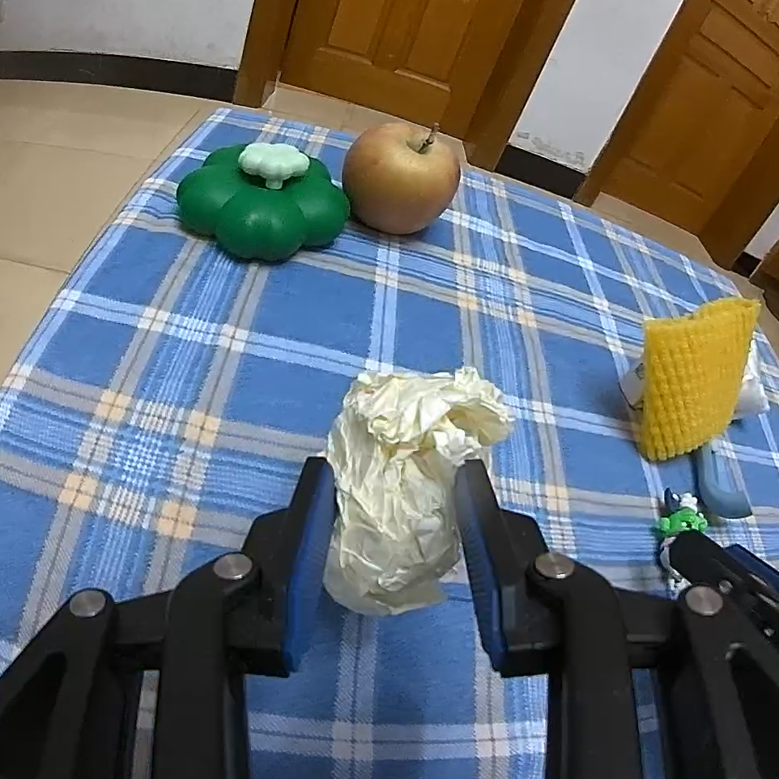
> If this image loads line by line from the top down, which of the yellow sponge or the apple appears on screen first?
the apple
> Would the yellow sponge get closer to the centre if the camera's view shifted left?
no
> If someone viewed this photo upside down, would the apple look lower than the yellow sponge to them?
yes
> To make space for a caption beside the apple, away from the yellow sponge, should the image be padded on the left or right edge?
left
